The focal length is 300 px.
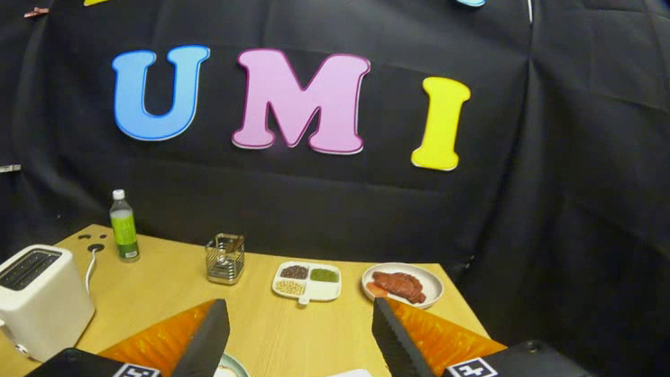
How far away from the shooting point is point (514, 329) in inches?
27.22

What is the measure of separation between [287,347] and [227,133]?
0.627m

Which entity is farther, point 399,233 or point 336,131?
point 399,233

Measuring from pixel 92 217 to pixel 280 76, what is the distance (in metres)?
0.864

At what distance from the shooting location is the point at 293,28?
0.700m

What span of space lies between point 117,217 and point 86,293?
0.912 feet

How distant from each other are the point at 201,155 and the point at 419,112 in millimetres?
635

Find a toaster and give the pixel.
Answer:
[35,300]

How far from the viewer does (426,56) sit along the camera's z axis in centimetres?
75.1

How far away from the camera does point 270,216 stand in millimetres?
835

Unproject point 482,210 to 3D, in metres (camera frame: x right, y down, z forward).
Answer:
(0.491, 0.083, 0.891)

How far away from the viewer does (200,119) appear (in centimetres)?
74.5

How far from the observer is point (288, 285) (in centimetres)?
63.7

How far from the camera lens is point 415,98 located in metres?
0.780

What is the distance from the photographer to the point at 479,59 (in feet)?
2.503

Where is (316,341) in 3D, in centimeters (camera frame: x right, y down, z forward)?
(-2.7, 31.9, 47.2)

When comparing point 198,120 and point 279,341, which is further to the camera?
point 198,120
